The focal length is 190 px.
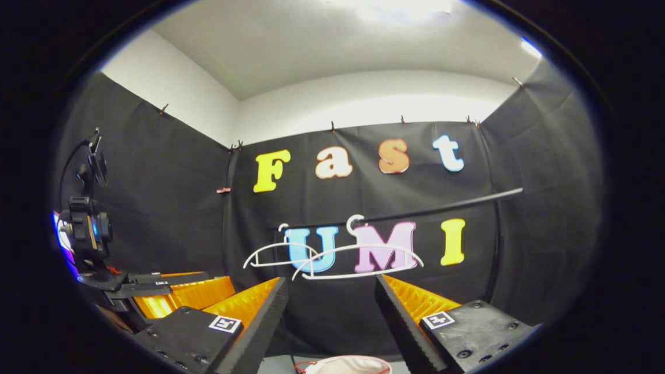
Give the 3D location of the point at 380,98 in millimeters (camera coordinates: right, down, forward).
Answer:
(503, -1044, 1675)

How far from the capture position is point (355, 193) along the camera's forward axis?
1.058 meters

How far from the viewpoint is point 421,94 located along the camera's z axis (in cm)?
161.7

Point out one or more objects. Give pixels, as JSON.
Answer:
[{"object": "pink-rimmed laundry hamper", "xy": [350, 358]}]

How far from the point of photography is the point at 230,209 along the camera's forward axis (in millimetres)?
1125

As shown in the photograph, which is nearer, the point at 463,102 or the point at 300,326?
the point at 300,326

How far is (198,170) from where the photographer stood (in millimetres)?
989

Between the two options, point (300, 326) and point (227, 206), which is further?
point (227, 206)

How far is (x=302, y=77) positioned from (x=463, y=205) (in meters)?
2.443

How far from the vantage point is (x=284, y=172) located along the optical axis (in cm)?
116.9

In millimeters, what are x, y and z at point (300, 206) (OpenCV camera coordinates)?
(-192, 134, 1079)

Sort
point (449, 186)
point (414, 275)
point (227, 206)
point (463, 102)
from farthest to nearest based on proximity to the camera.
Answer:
point (463, 102) > point (227, 206) > point (449, 186) > point (414, 275)

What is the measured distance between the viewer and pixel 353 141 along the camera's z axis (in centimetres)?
119.3

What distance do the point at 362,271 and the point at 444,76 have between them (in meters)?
2.743

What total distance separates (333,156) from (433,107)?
130.2 centimetres

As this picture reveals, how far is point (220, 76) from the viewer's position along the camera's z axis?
62.71 inches

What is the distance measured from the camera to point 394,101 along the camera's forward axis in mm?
1630

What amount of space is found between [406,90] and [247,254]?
2287 millimetres
